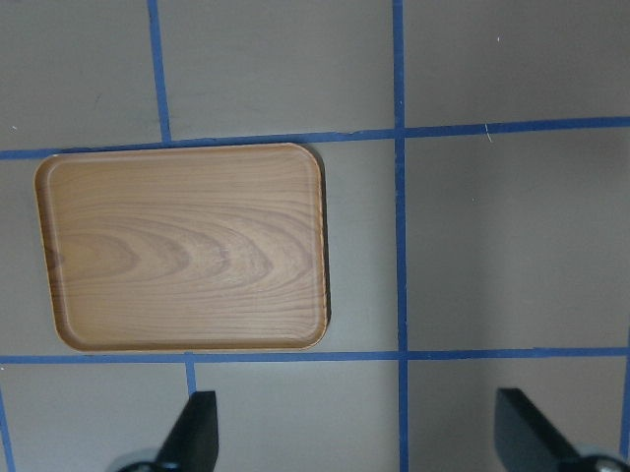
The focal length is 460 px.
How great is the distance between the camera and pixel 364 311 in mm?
495

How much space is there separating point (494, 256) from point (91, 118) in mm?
447

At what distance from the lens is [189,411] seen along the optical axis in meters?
0.132

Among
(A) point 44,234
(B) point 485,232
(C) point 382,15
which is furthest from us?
(A) point 44,234

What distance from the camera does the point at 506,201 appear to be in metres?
0.463

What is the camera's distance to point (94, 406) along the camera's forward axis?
1.772 feet

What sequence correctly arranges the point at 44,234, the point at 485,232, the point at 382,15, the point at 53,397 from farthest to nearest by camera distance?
the point at 53,397 → the point at 44,234 → the point at 485,232 → the point at 382,15

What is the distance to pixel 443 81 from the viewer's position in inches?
17.60

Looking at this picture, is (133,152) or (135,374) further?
(135,374)

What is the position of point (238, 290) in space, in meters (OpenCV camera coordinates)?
(-0.088, 0.061, 0.499)

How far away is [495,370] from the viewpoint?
19.52 inches

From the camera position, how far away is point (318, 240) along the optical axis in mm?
482

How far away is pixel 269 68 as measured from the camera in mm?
457

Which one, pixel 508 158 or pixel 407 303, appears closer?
pixel 508 158

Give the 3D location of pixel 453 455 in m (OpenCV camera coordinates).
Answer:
(0.153, 0.252, 0.518)

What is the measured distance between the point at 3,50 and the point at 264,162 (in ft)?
0.977

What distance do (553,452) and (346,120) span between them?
389 mm

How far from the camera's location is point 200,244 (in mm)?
493

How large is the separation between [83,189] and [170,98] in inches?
5.44

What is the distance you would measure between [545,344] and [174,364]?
0.411 meters

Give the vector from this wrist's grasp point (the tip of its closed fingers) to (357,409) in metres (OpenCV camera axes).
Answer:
(0.032, 0.140, 0.356)

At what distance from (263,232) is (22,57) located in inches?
12.22

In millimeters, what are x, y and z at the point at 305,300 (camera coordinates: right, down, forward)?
(-15, 71, 494)

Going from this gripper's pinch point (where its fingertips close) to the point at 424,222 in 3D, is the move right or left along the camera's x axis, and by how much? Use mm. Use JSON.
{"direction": "right", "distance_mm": 98}

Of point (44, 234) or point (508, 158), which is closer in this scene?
point (508, 158)

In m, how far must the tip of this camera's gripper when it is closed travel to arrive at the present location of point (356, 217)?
0.327

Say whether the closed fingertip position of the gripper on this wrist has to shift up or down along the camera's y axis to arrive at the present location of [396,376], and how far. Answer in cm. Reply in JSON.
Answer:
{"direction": "down", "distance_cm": 9.8}
